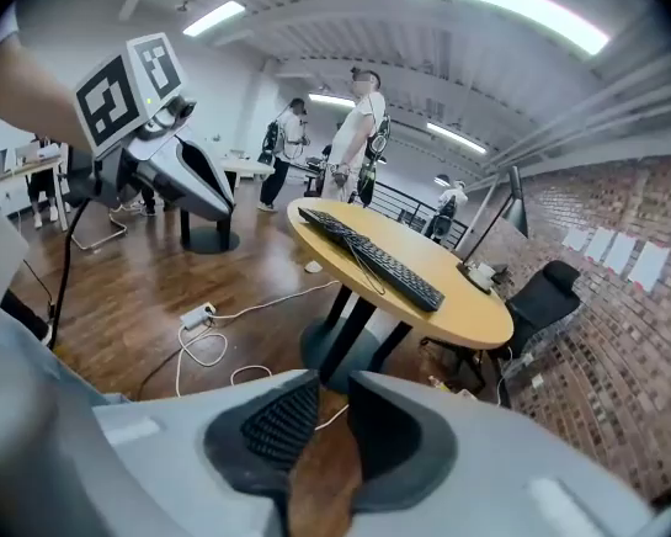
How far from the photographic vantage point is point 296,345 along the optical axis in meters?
1.03

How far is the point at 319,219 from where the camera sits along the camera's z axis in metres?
0.49

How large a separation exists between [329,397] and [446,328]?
789 millimetres

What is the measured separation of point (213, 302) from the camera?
1067 mm

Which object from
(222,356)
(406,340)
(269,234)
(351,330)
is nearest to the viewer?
(351,330)

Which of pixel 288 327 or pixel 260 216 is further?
pixel 260 216

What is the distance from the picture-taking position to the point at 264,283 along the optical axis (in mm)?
1405

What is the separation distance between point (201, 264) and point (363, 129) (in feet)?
5.58

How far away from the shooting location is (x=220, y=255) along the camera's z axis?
150.9cm

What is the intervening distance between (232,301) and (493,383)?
7.440 ft

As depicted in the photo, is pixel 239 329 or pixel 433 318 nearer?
pixel 433 318

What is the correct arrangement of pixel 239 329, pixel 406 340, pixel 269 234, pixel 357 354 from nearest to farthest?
1. pixel 239 329
2. pixel 357 354
3. pixel 406 340
4. pixel 269 234

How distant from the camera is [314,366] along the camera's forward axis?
950 mm

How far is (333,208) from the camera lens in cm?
83.0

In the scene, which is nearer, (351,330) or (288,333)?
(351,330)

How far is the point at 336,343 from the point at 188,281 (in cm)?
113.8

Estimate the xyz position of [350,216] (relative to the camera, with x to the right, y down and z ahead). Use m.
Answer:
(0.066, -0.236, 0.821)

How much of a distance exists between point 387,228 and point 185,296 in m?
1.30

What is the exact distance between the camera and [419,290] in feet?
1.16

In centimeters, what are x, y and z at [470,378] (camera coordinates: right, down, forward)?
(113.2, 90.2, 119.4)

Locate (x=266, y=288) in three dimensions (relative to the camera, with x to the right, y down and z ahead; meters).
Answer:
(-0.531, 0.154, 1.372)

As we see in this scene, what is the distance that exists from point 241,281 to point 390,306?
1.30m

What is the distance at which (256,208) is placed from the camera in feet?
9.48
